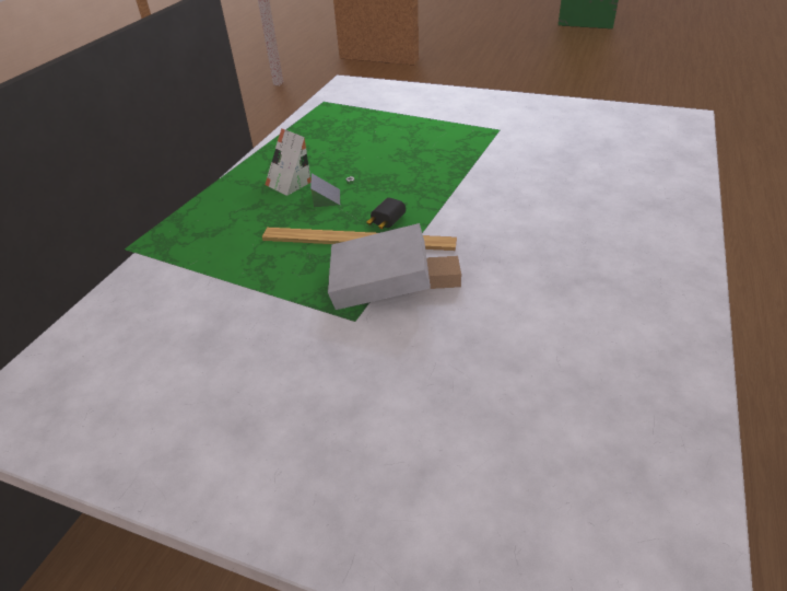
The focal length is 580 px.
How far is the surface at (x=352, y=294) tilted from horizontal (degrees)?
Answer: 90
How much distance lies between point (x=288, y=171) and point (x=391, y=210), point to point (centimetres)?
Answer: 21.4
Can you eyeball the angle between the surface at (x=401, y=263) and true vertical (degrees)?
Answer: 78
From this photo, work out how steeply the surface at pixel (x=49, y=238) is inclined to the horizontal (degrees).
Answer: 90
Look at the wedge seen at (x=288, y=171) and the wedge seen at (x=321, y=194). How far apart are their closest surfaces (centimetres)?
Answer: 2.8
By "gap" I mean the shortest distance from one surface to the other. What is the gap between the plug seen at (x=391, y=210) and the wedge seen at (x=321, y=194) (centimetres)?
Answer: 7.5
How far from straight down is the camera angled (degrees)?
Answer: 49
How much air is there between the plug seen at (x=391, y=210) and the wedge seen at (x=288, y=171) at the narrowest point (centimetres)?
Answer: 16.2
